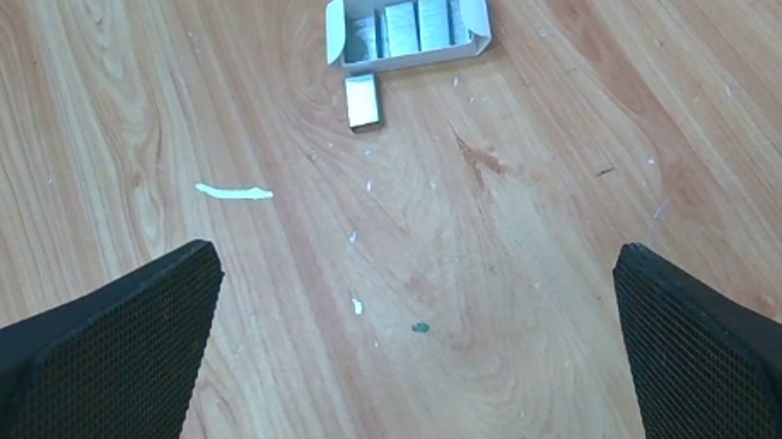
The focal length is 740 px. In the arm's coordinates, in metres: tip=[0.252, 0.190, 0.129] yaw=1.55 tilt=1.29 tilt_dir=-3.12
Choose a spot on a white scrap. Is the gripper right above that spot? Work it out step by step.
White scrap: at (251, 193)
Going straight down, the gripper lands at: (476, 354)
Error right in the image ≈ -0.090 m
Error up in the image ≈ 0.064 m
Image right, in the arm's axes = (cos(yaw), sin(yaw)) = (cos(1.55), sin(1.55)) = (0.021, 1.000)
Image up, in the arm's axes = (-sin(yaw), cos(yaw)) = (-1.000, 0.021)
Move = error right × image right + error up × image up = -0.090 × (0.021, 1.000) + 0.064 × (-1.000, 0.021) = (-0.066, -0.089) m
New position = tip + move = (0.252, 0.190) + (-0.066, -0.089) = (0.186, 0.101) m
Length of the move = √((-0.066)² + (-0.089)²) = 0.111 m
Lined up (within 0.02 m)? 0.111 ≥ 0.02, so no
